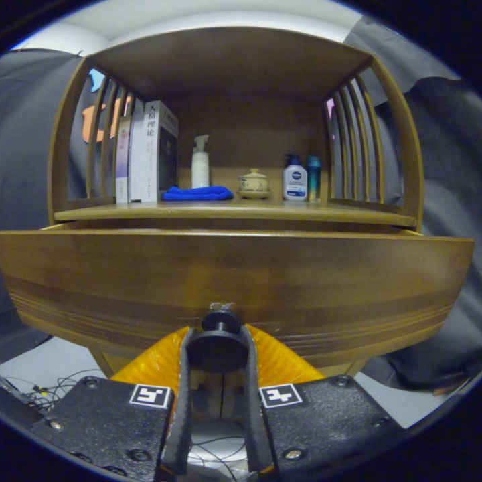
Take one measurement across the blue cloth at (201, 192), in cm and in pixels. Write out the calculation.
Real size ≈ 14.0 cm
Endpoints: (164, 194), (231, 192)
Size in the image = √((231 − 164)² + (194 − 192)²) = 67 px
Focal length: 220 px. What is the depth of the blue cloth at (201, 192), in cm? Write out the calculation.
Depth = focal length × real size ÷ size in the image = 220 × 14.0 ÷ 67 = 46.0 cm
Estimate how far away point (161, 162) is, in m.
0.425
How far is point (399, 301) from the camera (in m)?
0.131
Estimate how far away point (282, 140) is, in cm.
51.0
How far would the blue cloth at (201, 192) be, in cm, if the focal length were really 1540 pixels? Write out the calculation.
Depth = focal length × real size ÷ size in the image = 1540 × 14.0 ÷ 67 = 321.8 cm
